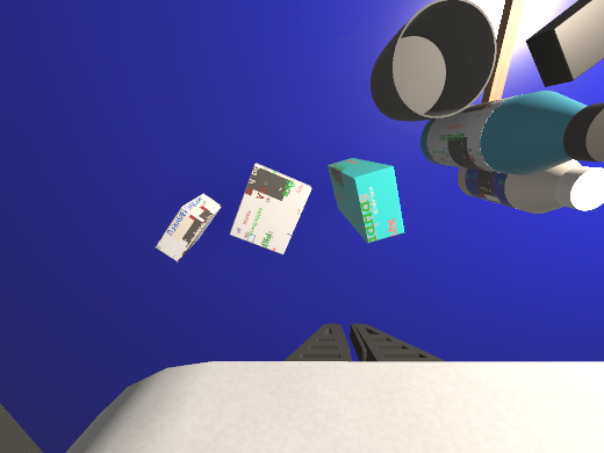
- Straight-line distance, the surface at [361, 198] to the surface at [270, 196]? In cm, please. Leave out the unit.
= 12.5
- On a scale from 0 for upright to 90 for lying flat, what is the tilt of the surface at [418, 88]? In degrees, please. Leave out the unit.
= 90
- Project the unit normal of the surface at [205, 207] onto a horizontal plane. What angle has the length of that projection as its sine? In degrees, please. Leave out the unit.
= 90
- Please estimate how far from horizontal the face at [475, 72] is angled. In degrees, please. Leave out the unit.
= 89
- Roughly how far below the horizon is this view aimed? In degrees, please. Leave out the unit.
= 74
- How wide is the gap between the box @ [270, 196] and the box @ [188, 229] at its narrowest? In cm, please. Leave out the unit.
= 1.9
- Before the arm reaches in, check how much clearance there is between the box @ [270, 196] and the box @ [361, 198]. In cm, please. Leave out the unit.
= 2.3
